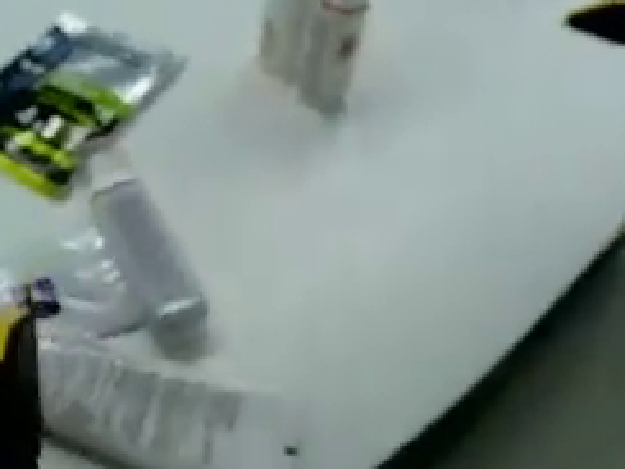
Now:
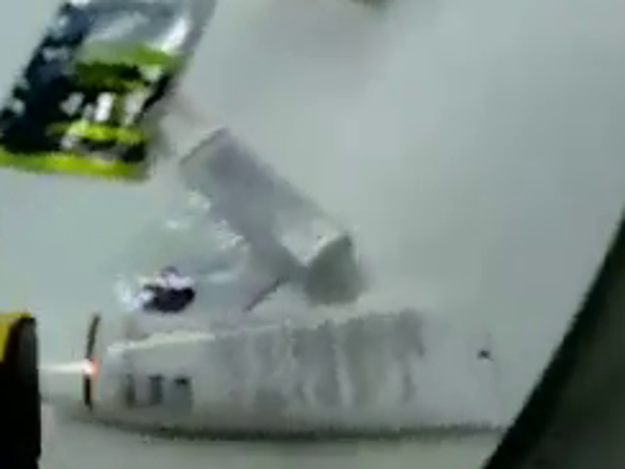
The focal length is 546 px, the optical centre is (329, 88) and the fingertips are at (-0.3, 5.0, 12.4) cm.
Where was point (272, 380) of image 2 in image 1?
[89, 398]
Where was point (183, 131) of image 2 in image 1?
[104, 170]
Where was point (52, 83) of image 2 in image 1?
[18, 92]
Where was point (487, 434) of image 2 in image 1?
out of view
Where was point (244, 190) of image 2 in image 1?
[137, 238]
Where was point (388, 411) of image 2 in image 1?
[179, 465]
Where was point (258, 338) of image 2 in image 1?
[89, 360]
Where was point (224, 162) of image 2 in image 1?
[127, 208]
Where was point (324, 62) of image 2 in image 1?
[261, 154]
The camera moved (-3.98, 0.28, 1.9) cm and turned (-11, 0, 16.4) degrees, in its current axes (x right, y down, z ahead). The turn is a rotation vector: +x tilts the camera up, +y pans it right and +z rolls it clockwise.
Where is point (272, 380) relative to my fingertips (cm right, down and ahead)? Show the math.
Same point in image 1: (89, 398)
Lens distortion: too large to triangulate
Estimated depth ≈ 17.5 cm
Right of the camera ≈ -2.0 cm
Down from the camera ≈ 10.5 cm
Offset = (right, down, depth) − fingertips = (-2.0, 10.5, 17.5) − (-0.3, 5.0, 12.4) = (-1.7, 5.5, 5.1) cm
Between the fingers? no
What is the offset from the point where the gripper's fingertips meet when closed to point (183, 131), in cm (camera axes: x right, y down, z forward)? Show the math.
Same point in image 1: (104, 170)
Lens distortion: too large to triangulate
Estimated depth ≈ 25.9 cm
Right of the camera ≈ -7.2 cm
Down from the camera ≈ 2.1 cm
Offset = (right, down, depth) − fingertips = (-7.2, 2.1, 25.9) − (-0.3, 5.0, 12.4) = (-6.9, -2.9, 13.5) cm
Between the fingers? no
